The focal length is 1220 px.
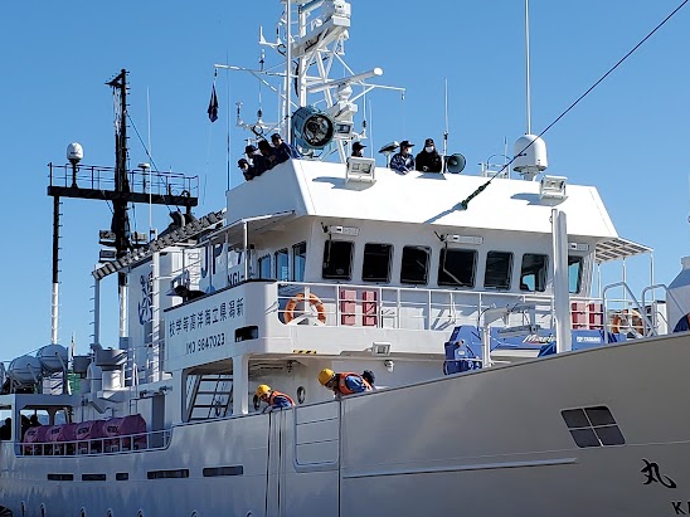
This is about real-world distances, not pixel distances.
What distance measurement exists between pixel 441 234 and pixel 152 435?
575 centimetres

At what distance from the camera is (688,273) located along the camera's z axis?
11120 millimetres

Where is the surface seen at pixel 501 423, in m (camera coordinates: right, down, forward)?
(1.36, 1.43, 10.61)

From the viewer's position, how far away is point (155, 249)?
24636 mm

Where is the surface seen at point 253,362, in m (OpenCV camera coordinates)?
(-1.21, 1.39, 16.29)

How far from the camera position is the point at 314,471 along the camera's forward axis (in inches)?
540

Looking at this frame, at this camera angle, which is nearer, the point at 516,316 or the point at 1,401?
the point at 516,316

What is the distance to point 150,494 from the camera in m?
18.6

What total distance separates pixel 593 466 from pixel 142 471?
1068cm

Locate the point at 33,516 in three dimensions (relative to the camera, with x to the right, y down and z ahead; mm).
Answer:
(-6382, 5289, 25203)

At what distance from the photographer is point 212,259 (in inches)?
722

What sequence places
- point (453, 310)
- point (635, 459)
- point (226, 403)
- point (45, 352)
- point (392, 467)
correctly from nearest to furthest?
point (635, 459)
point (392, 467)
point (453, 310)
point (226, 403)
point (45, 352)

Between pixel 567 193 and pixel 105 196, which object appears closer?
pixel 567 193

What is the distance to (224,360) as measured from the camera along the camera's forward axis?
53.4 ft

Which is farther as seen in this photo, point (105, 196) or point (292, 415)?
point (105, 196)

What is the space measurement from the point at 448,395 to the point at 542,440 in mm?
1345

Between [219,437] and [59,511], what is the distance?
27.9ft

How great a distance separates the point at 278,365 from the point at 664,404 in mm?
8181

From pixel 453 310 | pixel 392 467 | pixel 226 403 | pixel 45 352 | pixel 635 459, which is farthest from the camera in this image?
pixel 45 352

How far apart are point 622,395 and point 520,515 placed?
1.64 metres

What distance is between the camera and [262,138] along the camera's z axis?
18118mm

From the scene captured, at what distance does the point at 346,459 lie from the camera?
42.7 feet

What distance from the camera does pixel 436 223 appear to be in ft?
54.1
